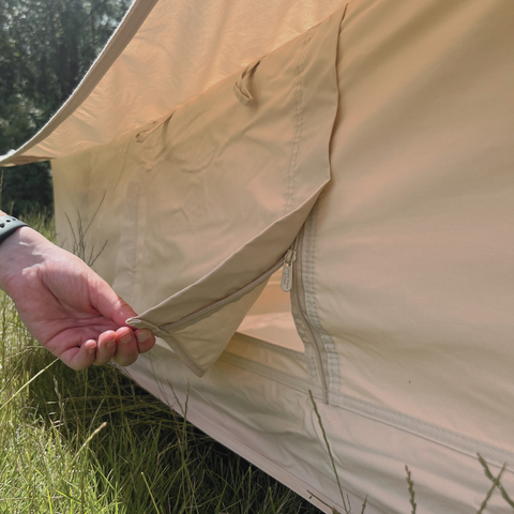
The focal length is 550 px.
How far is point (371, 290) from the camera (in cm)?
51.1
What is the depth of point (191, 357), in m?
0.660
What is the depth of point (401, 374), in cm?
51.1
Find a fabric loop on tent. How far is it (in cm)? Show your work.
Position in the image: (245, 85)
Edges: (242, 103), (253, 62)
Apparent span = sqrt((253 - 242)^2 + (103 - 62)^2) = 42 px
Actual span ≈ 5.0 cm
Depth = focal length * actual span / apparent span = 550 * 5.0 / 42 = 65.5 cm
